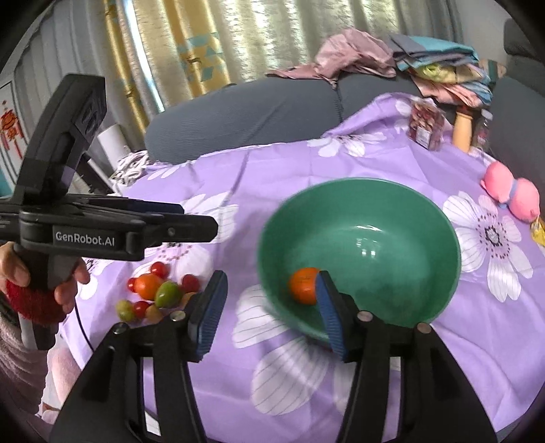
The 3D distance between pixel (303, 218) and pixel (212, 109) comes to 57.7 cm.
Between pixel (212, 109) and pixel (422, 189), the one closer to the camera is pixel (422, 189).
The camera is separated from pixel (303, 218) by 26.5 cm.
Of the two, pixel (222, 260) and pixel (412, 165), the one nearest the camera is pixel (222, 260).
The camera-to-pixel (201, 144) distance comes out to 67.1 cm.
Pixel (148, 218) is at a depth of 9.9 cm.
